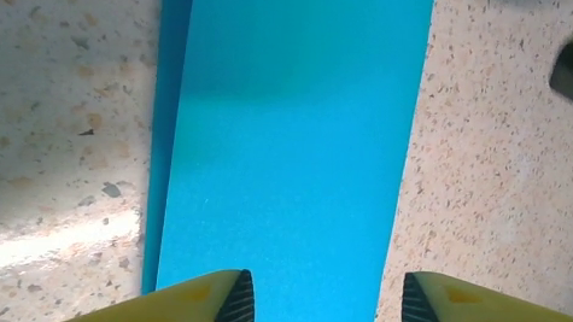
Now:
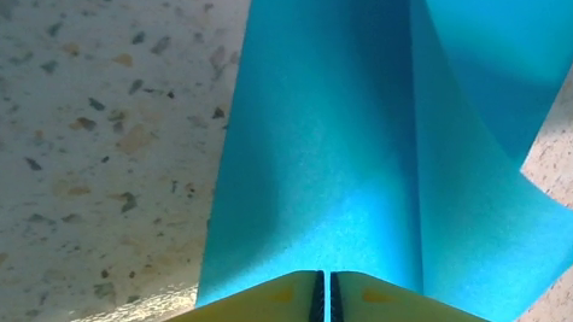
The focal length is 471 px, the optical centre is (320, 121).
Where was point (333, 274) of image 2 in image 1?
on the gripper
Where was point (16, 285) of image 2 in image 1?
out of view
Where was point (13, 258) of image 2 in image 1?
out of view
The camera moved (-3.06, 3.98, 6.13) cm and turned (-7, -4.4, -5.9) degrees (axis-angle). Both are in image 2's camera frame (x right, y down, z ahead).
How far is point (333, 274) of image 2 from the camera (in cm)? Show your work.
Same point in image 1: it moves with the camera, so can't triangulate
Depth ≈ 8.8 cm
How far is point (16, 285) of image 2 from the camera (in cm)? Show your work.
Same point in image 1: out of view, so can't triangulate
Depth ≈ 7.1 cm
